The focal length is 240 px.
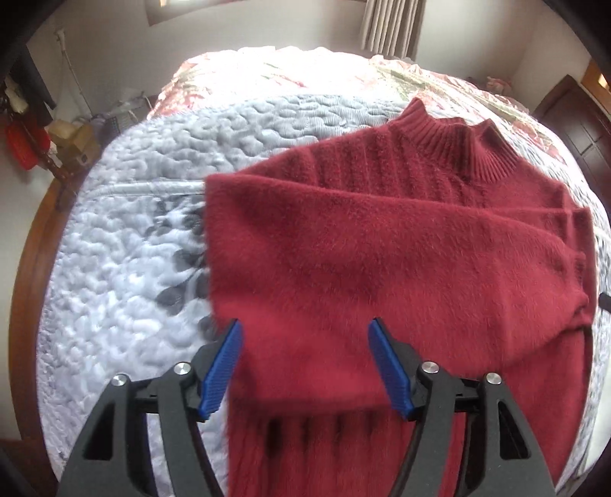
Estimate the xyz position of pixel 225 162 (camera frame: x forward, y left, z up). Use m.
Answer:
(0.208, 0.079, 0.097)

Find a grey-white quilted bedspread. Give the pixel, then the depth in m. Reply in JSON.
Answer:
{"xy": [125, 236], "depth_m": 0.181}

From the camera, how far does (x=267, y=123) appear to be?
0.723 feet

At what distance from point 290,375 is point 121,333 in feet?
0.46

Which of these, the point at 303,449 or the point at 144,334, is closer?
the point at 303,449

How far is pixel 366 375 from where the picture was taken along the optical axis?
0.14m

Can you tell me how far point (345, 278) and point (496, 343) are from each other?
0.462 ft

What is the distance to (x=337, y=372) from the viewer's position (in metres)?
0.14

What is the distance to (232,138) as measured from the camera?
213 millimetres

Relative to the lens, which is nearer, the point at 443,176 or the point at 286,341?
the point at 286,341

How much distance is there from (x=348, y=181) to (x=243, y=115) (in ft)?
0.49

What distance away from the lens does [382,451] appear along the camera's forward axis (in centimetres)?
11.6

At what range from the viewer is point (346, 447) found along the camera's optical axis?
0.12 meters

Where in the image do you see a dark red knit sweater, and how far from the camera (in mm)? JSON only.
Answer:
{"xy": [382, 245], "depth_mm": 166}

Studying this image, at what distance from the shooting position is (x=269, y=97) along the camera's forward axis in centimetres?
24.0

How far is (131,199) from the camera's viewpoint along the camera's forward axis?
0.19 m

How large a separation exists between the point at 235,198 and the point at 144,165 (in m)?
0.14

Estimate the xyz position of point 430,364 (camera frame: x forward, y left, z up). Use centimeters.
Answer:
(7.2, -4.7, -3.9)
